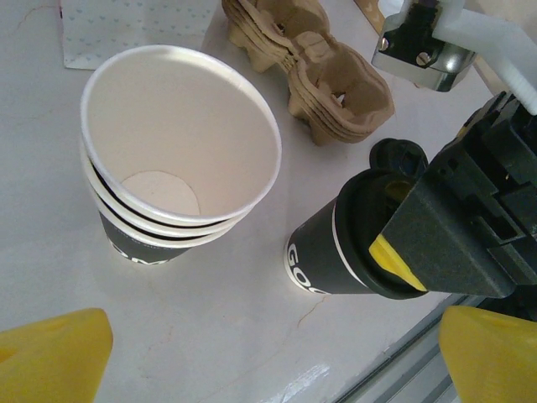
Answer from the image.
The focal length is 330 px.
Depth-wise, along the approach, the takeout coffee at 329,252 lies in front of the fingers by 118 millimetres.
The lateral offset of the takeout coffee at 329,252 from the gripper fingertips is 39 millimetres right.
